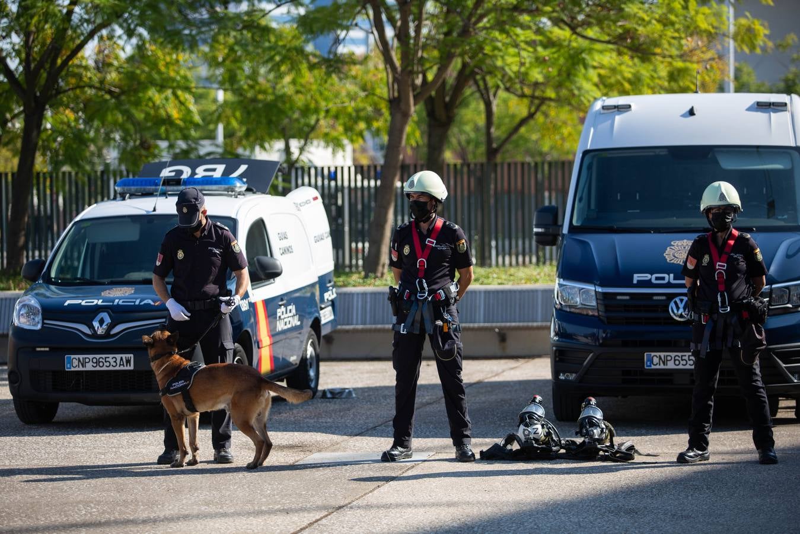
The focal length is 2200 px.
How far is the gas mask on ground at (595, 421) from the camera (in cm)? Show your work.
Edge pixels: (584, 399), (611, 443)
Real span: about 35.2 cm
Span in pixels = sqrt((611 - 584)^2 + (443 - 399)^2) = 52 px
Distance = focal length * real span / span in pixels = 2200 * 35.2 / 52 = 1489.2 cm
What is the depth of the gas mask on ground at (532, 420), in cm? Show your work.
Edge pixels: (536, 394), (531, 445)
Real span: about 34.8 cm
Span in pixels = sqrt((536 - 531)^2 + (445 - 394)^2) = 51 px
Distance = focal length * real span / span in pixels = 2200 * 34.8 / 51 = 1501.2 cm
